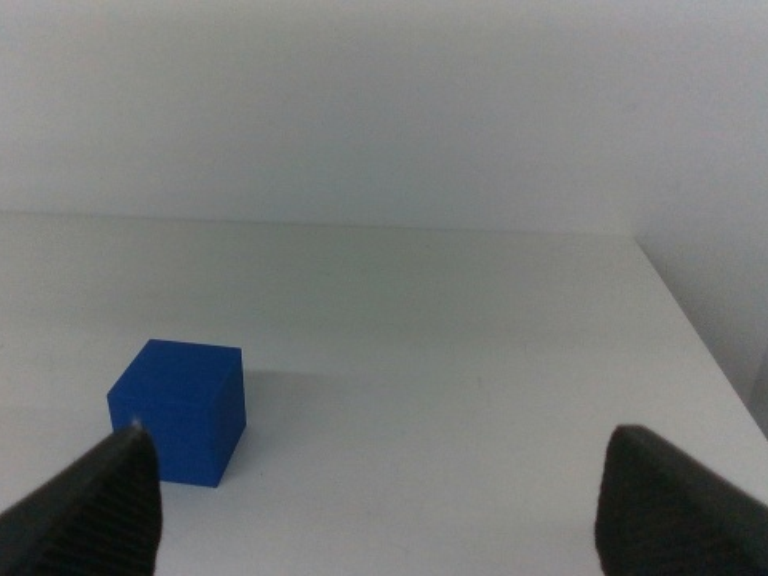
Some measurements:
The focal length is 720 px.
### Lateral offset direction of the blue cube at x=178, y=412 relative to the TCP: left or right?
Left

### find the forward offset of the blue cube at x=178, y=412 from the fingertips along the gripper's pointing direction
19.5 centimeters

